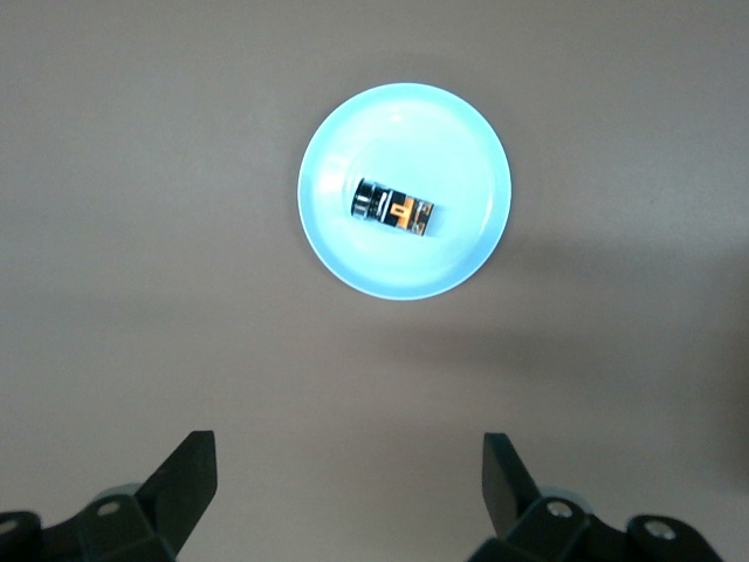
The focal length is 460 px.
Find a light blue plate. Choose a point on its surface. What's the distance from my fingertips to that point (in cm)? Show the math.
Where the fingertips would meet: pixel (349, 457), depth ≈ 16.4 cm
Light blue plate: pixel (414, 139), depth ≈ 40.1 cm
Ahead = object depth - fingertip depth = 40.1 - 16.4 = 23.7 cm
Right of the fingertips ≈ 4.3 cm
Down from the fingertips ≈ -19.1 cm
Straight-line distance = √(ahead² + right² + down²) = √(23.7² + 4.3² + (-19.1)²) = 30.7 cm
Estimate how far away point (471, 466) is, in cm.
45.2
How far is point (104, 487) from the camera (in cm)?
47.8
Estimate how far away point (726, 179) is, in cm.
39.7
